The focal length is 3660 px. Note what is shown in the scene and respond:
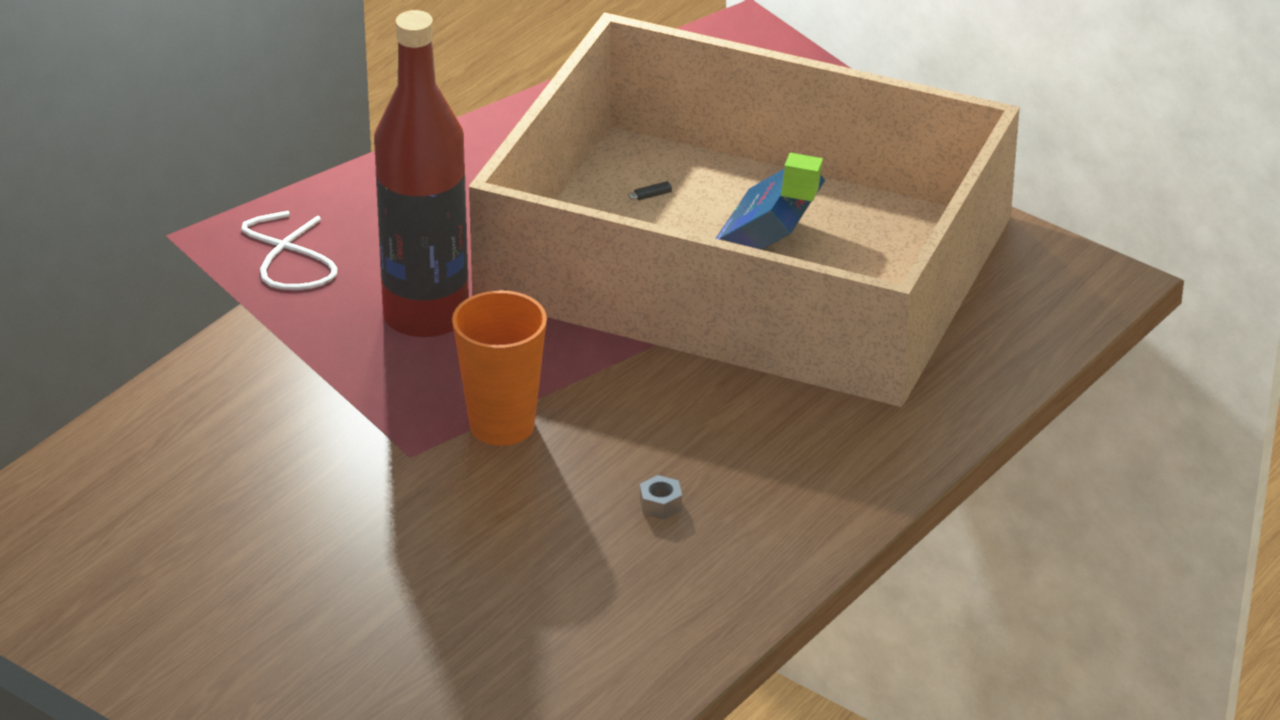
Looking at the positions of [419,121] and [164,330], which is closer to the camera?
[419,121]

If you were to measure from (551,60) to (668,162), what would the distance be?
1847mm

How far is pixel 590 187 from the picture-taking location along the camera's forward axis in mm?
3352

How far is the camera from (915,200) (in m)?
3.337

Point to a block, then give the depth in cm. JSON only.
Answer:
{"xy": [801, 177], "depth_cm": 320.5}

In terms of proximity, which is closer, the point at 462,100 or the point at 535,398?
the point at 535,398

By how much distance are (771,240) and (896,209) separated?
15.9 centimetres

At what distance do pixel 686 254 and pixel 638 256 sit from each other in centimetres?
4.6

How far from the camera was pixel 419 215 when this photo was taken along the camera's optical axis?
309.8 centimetres

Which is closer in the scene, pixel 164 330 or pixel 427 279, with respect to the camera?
pixel 427 279

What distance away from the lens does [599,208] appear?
3326 mm

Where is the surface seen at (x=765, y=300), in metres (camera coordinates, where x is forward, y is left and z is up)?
(3.094, -0.106, 0.050)

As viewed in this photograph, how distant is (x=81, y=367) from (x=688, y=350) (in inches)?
30.32

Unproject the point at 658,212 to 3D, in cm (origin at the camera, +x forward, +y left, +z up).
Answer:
(332.1, -1.7, 13.4)

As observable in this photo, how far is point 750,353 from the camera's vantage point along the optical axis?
3135 millimetres

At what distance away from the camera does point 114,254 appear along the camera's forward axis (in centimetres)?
361.8

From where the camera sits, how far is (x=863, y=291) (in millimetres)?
3047

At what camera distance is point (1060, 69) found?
136.74 inches
